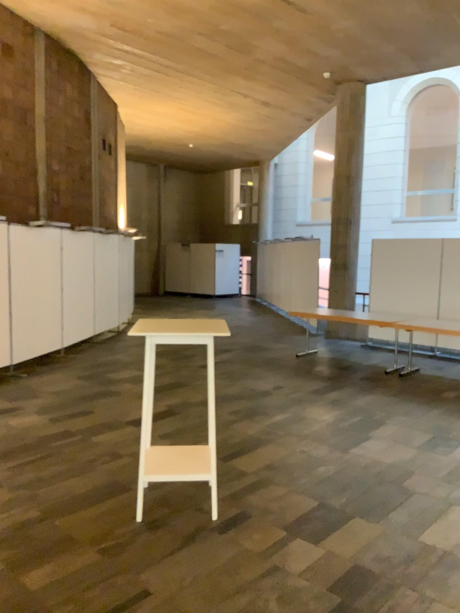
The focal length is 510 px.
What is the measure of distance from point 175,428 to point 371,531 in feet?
6.55

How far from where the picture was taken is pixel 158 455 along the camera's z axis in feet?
11.1

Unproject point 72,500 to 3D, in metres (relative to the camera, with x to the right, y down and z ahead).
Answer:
(-1.03, 1.31, 3.35)

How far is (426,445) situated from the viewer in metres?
4.39

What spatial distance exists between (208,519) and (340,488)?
1012mm

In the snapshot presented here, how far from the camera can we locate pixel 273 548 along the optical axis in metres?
2.86

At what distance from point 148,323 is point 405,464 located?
235cm

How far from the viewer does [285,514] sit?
322 centimetres

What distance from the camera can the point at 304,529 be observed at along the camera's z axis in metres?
3.06

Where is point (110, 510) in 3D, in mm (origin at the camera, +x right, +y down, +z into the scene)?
(-748, 1324, 3234)

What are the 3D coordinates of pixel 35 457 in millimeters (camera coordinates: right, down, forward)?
(-1502, 1226, 3996)

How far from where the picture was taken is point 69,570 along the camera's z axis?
264 cm

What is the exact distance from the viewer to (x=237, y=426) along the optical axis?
4.77m

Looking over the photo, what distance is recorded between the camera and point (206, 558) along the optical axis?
2.76 metres

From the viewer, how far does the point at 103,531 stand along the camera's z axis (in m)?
2.99
